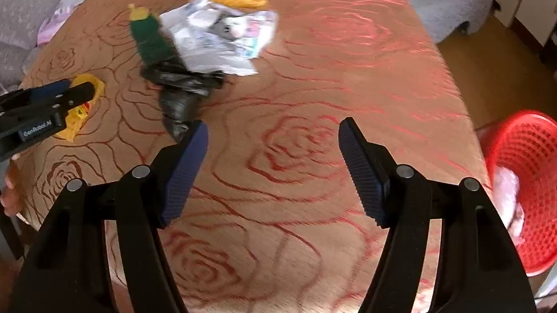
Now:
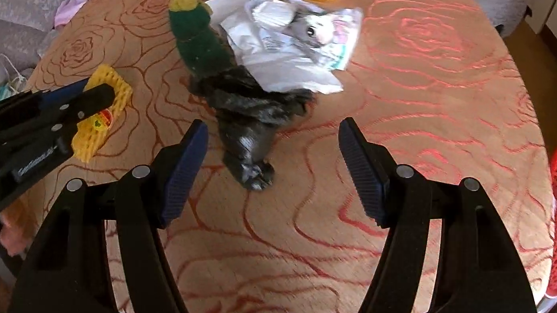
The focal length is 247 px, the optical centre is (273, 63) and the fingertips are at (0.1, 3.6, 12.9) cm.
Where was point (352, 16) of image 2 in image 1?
[266, 16]
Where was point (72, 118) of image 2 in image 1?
[65, 103]
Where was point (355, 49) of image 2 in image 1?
[270, 42]
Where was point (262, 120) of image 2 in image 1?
[184, 89]
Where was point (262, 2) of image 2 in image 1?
[196, 11]
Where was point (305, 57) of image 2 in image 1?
[230, 50]
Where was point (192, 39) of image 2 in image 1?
[146, 41]
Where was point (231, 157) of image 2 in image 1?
[167, 119]
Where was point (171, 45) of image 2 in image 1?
[134, 49]
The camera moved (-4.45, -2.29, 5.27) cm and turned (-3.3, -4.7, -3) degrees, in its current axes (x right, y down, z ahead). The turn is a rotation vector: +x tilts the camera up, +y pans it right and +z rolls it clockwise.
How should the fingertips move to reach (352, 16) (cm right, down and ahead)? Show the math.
Match in image 1: (266, 16)
Lens distortion: small
Without the rotation = (266, 16) rotated by (3.3, 4.7, 3) degrees = (289, 1)
Shift in x = 289 - 352 = -63 px
Pixels from centre = 289 - 273 = 16 px
Depth = (focal length * move right - pixels from centre * move ahead) / shift = (247 * (-4.45) - 16 * 5.27) / (-63) = (-1099.15 - 84.32) / (-63) = -1183.47 / (-63) = 18.8 cm
Right of the camera ~ 6.3 cm
Down from the camera ~ -3.7 cm
From the fingertips = (right, down, depth) - fingertips = (6.3, -3.7, 18.8) - (0.1, 3.6, 12.9) = (6.2, -7.3, 5.9) cm
Between the fingers? no
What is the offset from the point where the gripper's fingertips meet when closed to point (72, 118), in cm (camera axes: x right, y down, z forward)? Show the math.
Match in image 1: (65, 103)
Lens distortion: too large to triangulate
Estimated depth ~ 11.6 cm
Right of the camera ~ -12.9 cm
Down from the camera ~ 3.5 cm
From the fingertips = (right, down, depth) - fingertips = (-12.9, 3.5, 11.6) - (0.1, 3.6, 12.9) = (-13.0, -0.1, -1.3) cm
Between the fingers? no
